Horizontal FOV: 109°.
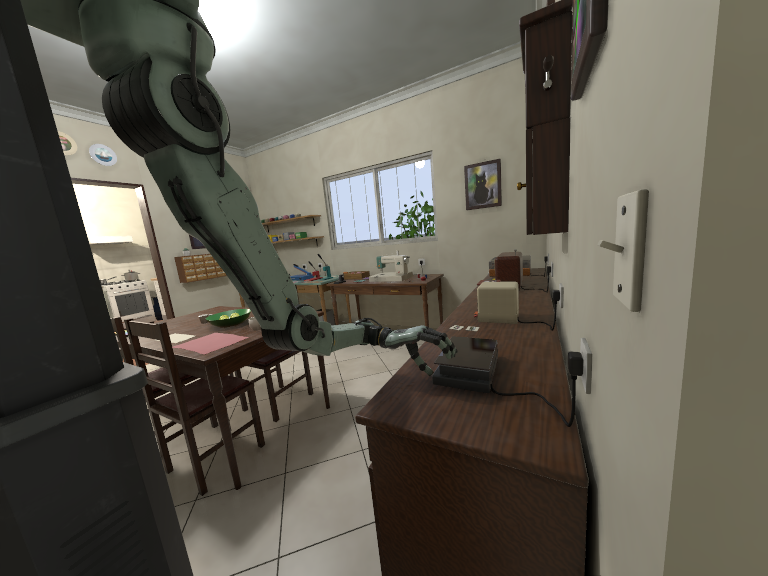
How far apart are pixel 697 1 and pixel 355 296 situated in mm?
3756

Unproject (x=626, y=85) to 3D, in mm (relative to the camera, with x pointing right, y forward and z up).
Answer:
(279, 317, 233)

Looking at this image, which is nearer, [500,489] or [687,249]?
[687,249]

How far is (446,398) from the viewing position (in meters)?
0.743

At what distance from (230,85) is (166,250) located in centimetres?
212.8

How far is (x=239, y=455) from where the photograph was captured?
5.656 ft

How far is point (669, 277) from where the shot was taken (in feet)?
0.708

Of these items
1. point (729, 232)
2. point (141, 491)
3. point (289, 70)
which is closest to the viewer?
point (729, 232)

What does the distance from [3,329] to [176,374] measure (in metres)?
1.418

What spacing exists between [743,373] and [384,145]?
11.846ft

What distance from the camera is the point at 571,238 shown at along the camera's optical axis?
812 millimetres

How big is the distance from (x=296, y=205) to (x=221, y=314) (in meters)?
2.605

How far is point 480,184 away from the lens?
2.889 metres

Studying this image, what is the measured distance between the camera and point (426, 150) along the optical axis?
3.101 metres

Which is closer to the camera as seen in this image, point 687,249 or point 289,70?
point 687,249

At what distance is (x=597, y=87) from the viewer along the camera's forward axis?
46.6 centimetres

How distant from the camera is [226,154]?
4.187 meters

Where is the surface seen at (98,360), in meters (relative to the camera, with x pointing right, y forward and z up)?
(-0.257, 0.248, -0.065)

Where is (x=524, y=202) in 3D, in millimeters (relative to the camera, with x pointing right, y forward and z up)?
(1401, 2754, 853)

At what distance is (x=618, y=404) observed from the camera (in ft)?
1.149

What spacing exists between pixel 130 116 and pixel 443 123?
3183 mm

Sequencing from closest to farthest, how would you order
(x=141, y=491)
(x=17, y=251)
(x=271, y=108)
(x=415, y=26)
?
1. (x=17, y=251)
2. (x=141, y=491)
3. (x=415, y=26)
4. (x=271, y=108)

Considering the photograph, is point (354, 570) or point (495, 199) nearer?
point (354, 570)
